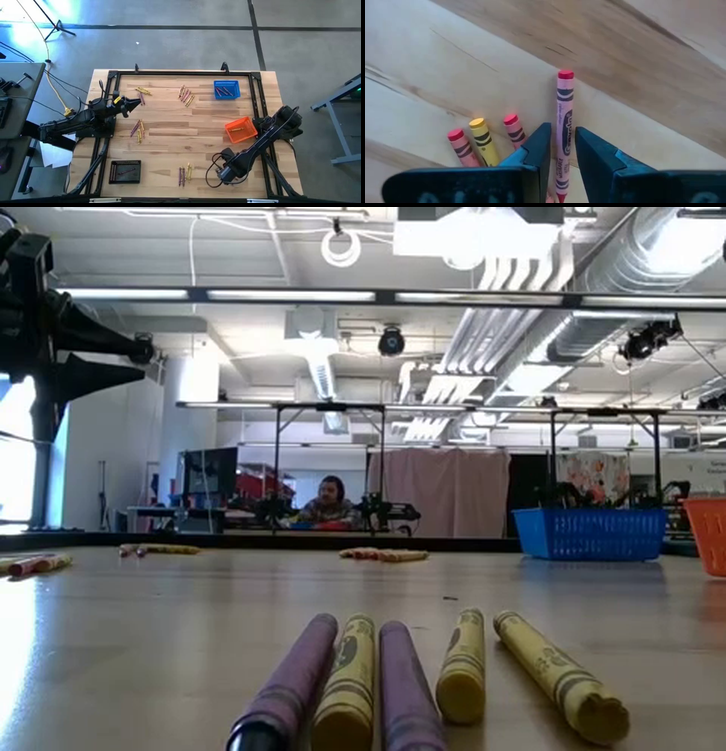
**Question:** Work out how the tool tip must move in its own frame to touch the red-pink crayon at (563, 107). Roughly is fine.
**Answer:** Left by 0 centimetres, up by 2 centimetres, back by 2 centimetres

